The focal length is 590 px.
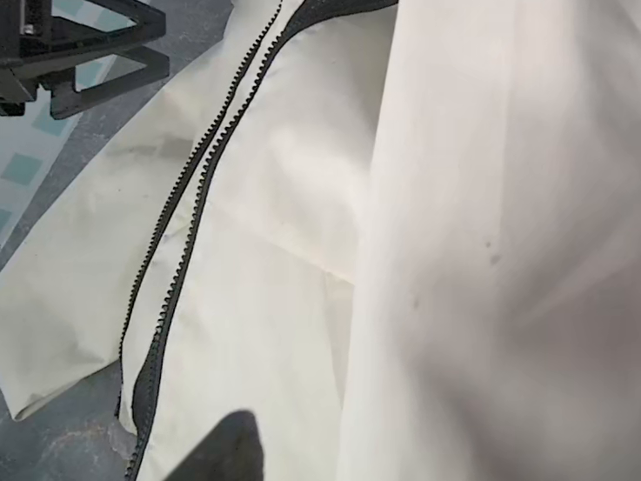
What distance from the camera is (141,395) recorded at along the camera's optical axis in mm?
403

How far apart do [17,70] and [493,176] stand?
0.346 metres

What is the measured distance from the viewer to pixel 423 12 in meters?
0.135

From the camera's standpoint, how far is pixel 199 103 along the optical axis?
0.514 m

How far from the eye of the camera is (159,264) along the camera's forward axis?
437mm

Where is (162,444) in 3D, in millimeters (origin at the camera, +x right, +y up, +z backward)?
(-71, -89, -339)

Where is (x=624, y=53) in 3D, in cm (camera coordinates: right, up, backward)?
(6.1, 3.5, -10.4)

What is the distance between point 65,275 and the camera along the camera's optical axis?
51.0 cm

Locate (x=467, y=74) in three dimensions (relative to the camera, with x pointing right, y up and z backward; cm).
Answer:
(3.2, 3.4, -12.2)

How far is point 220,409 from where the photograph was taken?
303mm

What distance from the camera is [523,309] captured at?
10.8 cm

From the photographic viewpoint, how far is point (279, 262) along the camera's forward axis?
0.904 feet

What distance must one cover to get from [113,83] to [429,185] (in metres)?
0.385

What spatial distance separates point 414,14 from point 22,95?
1.106 feet

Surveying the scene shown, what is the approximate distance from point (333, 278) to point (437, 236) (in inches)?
5.48

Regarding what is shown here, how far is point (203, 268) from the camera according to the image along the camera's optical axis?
31.6 cm
